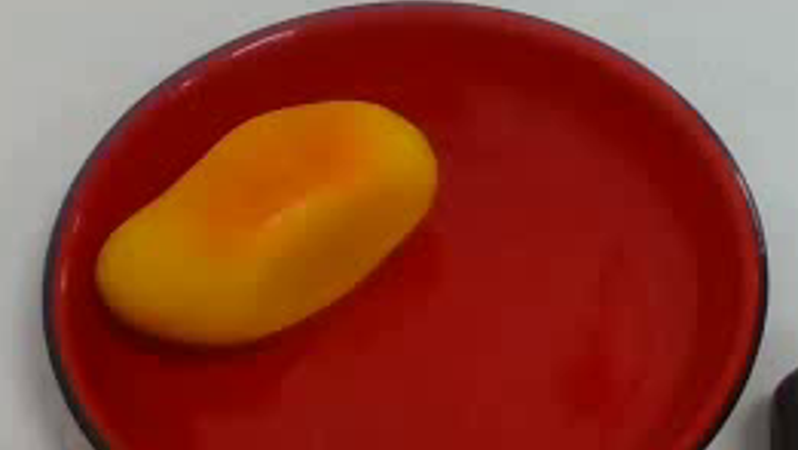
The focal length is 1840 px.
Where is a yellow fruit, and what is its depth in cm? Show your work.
Pixel: (304, 194)
Edges: (148, 332), (399, 117)
Span in pixels = sqrt((399 - 148)^2 + (332 - 117)^2) = 330 px
True span ≈ 11.2 cm
Depth = focal length * true span / span in pixels = 1840 * 11.2 / 330 = 62.4 cm
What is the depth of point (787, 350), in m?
0.632
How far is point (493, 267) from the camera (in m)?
0.642
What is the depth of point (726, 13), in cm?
72.6
